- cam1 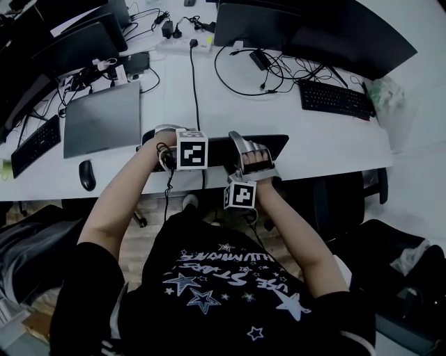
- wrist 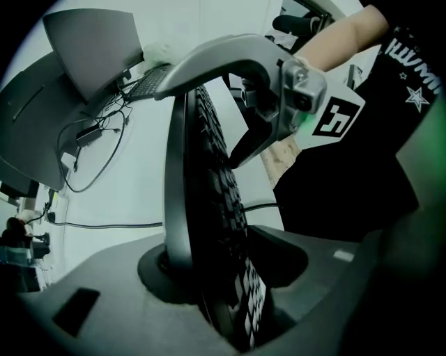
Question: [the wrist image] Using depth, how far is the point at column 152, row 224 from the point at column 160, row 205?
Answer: roughly 0.036 m

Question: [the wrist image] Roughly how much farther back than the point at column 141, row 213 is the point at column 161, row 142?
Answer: roughly 0.063 m

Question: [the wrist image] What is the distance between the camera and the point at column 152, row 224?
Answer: roughly 0.148 m

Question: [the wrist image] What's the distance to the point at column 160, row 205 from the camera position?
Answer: roughly 0.163 m

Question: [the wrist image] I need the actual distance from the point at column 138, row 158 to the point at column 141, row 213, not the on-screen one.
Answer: roughly 0.119 m

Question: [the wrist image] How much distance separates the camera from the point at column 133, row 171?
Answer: roughly 0.180 m

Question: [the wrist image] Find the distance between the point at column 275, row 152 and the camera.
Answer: roughly 1.112 m

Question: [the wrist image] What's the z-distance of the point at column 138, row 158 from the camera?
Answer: roughly 0.193 m

